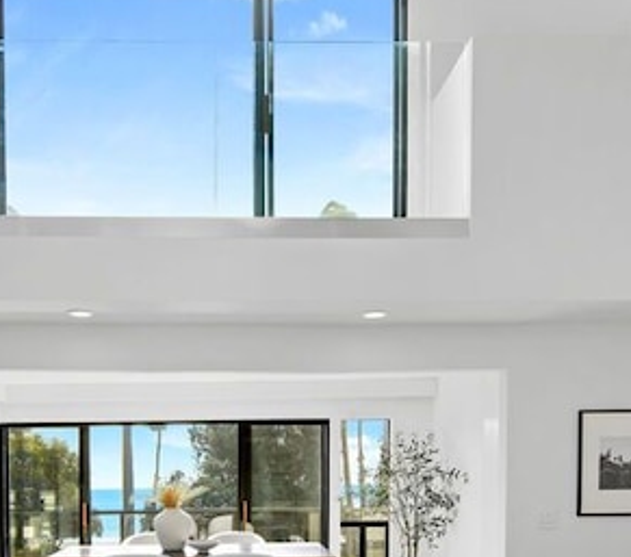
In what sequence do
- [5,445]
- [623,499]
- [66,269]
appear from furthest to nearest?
[5,445], [623,499], [66,269]

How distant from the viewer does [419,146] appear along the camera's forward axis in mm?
5153

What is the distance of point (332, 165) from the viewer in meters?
5.13

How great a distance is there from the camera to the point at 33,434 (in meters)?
8.95

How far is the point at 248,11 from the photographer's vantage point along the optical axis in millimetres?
6406

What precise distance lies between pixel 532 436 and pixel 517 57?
2271 mm

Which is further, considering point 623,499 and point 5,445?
point 5,445

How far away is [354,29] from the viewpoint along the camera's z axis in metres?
6.66

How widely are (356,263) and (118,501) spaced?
5.15 meters

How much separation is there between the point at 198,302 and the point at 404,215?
1262 millimetres

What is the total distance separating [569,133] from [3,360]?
3629 millimetres

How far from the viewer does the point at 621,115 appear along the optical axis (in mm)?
5112

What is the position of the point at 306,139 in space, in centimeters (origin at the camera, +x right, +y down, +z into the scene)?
(-6, -77, 512)

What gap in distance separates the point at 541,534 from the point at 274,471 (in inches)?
152

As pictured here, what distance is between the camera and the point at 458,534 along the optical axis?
824 centimetres

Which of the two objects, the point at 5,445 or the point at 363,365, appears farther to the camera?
the point at 5,445

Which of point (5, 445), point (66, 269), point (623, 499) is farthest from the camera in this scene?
point (5, 445)

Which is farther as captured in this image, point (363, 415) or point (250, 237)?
point (363, 415)

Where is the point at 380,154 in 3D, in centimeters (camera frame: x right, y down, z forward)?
(35, -68, 514)

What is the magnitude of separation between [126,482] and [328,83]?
537 cm

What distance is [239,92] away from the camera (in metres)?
5.07

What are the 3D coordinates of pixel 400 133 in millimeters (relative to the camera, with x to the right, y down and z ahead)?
(456, -796, 5149)

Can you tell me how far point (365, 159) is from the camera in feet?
16.9
